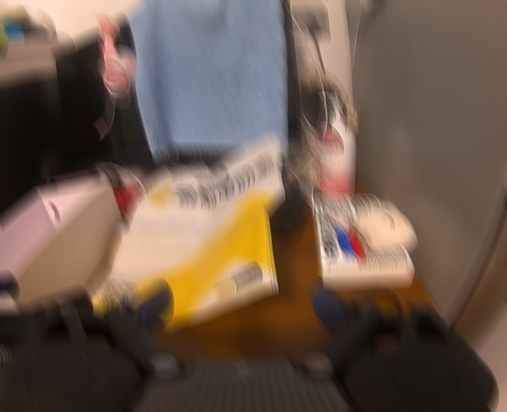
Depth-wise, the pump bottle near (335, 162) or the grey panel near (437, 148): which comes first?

The grey panel

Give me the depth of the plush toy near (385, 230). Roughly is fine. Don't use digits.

Thirty centimetres

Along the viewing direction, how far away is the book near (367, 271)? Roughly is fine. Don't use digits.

Twenty-nine centimetres

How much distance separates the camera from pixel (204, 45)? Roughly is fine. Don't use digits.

Forty-six centimetres

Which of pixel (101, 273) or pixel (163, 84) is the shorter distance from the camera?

Pixel (101, 273)

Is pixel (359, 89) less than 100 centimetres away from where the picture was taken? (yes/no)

Yes

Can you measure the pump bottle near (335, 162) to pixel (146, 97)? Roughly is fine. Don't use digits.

Forty centimetres

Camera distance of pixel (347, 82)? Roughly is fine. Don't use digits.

Fifty-nine centimetres

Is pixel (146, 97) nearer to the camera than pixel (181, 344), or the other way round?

Pixel (181, 344)

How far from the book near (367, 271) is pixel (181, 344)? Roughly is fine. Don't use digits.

Twenty-three centimetres

